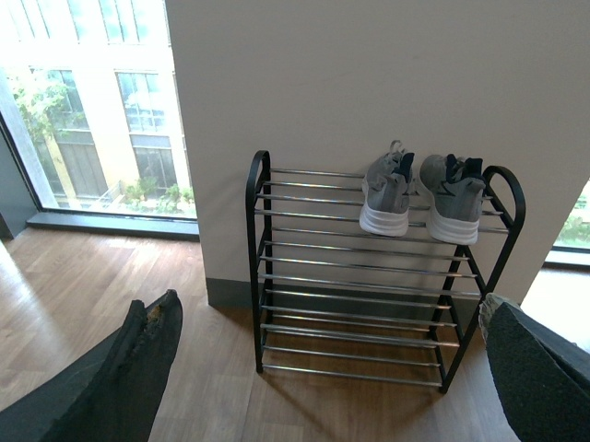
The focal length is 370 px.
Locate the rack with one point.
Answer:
[260,267]

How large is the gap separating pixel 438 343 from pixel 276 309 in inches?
16.92

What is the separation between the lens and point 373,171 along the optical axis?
2.211 ft

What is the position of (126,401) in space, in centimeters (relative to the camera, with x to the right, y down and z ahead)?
(-3.4, 3.5, 7.4)

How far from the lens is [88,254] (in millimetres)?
1325

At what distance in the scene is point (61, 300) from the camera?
3.685 feet

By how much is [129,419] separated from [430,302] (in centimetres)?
106.4

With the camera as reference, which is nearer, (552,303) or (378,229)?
(378,229)

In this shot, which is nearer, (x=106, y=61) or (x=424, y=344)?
(x=424, y=344)

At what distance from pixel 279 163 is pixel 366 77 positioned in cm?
25.4

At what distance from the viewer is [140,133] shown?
136.4 centimetres

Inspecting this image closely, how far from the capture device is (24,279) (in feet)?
3.955

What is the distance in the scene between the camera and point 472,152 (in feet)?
2.497

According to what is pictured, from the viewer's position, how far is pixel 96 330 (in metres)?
1.027

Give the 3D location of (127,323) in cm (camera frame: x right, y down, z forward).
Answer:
(-3.7, 2.2, 8.1)

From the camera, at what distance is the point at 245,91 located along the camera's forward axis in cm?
73.9

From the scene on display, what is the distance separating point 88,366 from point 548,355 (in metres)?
0.092

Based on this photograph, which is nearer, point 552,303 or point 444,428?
point 444,428
